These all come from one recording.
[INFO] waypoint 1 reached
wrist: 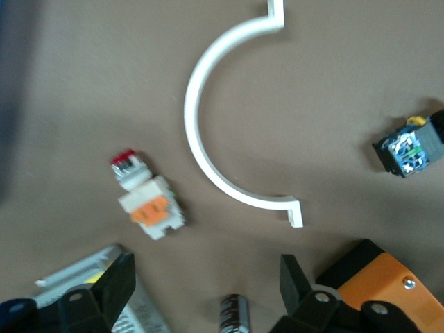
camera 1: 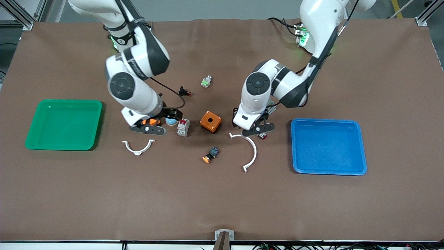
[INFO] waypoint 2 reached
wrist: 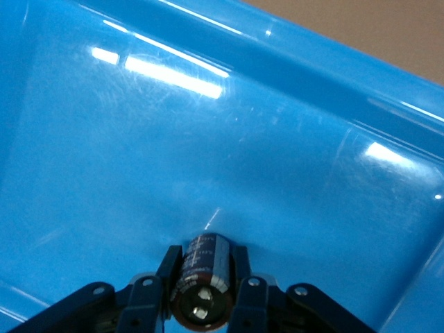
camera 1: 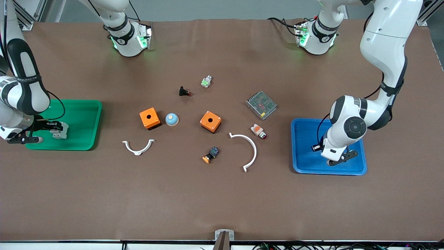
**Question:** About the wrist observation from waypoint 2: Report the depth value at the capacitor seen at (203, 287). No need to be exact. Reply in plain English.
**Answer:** 0.12 m, roughly.

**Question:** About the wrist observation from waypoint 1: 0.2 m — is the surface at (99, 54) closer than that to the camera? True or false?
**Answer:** false

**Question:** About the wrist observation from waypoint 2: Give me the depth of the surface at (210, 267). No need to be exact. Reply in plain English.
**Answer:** Around 0.12 m.

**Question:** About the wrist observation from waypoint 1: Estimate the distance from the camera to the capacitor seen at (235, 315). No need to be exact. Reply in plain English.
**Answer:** Depth: 0.24 m.

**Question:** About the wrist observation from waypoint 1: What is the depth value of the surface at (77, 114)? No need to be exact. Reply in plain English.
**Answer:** 0.25 m from the camera.

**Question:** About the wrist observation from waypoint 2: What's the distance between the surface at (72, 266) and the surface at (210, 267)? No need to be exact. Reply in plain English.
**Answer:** 0.11 m

